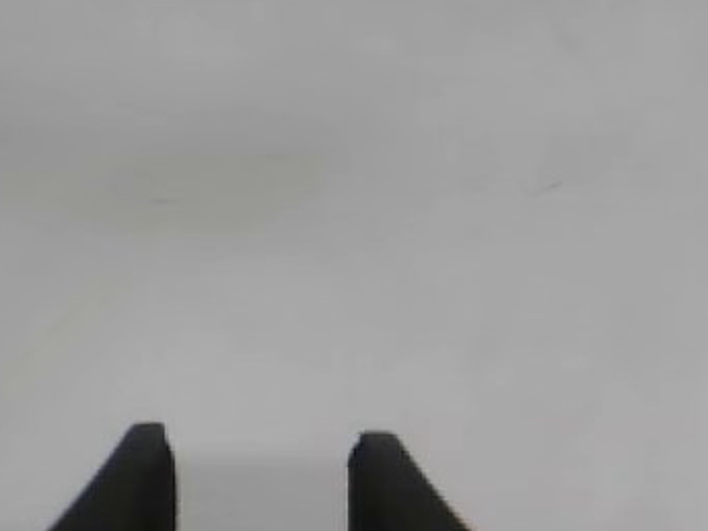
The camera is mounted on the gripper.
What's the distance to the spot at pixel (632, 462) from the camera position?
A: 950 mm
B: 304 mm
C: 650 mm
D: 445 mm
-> B
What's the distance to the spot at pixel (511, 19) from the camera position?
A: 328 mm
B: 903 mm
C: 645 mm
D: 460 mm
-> A
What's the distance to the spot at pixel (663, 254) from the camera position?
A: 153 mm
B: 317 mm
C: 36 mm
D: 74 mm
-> B
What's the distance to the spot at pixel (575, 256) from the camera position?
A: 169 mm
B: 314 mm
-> B
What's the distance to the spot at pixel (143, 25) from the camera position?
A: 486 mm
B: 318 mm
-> B
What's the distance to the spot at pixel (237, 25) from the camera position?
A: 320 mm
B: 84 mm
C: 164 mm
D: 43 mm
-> A
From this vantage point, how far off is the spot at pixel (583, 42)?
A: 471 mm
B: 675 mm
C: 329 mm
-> C
